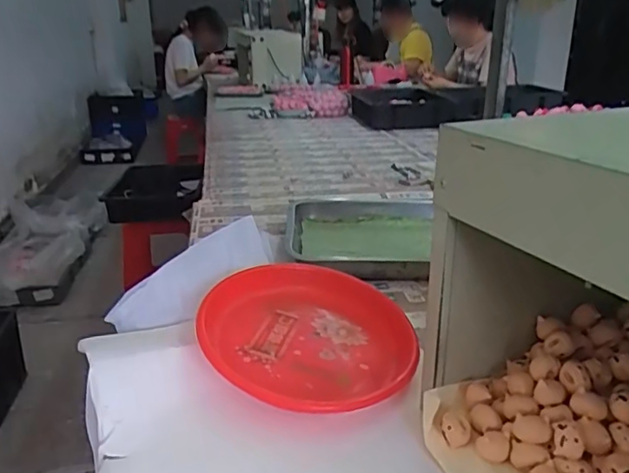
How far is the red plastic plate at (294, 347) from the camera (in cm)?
63.7
